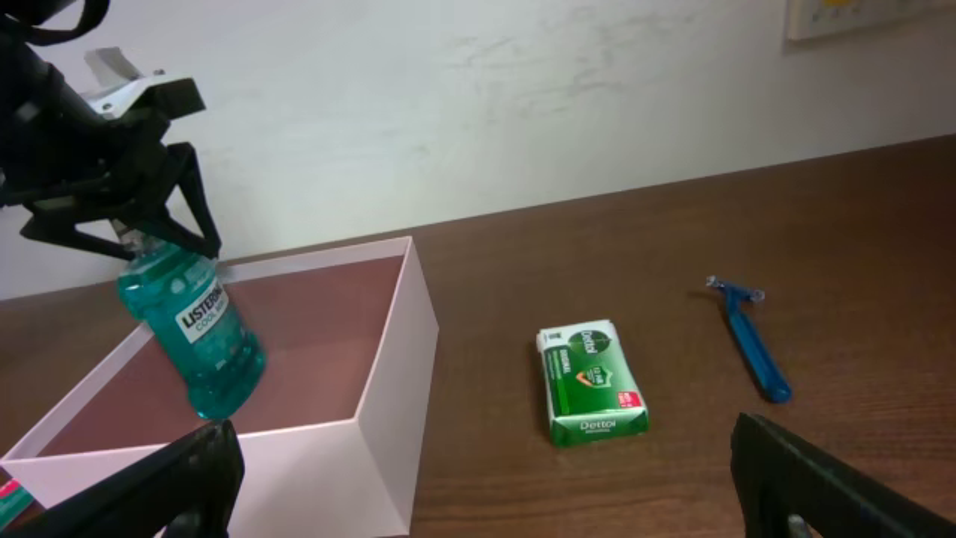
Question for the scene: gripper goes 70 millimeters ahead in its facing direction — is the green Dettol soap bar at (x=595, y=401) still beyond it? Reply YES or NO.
YES.
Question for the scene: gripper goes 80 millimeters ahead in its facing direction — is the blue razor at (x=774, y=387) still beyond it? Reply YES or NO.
YES.
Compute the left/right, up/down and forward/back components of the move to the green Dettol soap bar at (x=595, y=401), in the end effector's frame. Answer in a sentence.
Go 71 millimeters to the right, 121 millimeters down and 158 millimeters forward.
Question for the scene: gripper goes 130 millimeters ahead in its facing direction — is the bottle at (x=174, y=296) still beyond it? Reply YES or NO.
YES.
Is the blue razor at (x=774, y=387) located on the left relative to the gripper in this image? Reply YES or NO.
NO.
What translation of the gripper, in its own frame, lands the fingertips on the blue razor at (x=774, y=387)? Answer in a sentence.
The fingertips will meet the blue razor at (x=774, y=387) after a gripper-frame move of 182 millimeters to the right, 117 millimeters down and 166 millimeters forward.
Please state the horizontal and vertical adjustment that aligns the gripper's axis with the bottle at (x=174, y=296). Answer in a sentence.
To center the bottle at (x=174, y=296) on the tool axis, the gripper moves 205 millimeters to the left and 83 millimeters down.
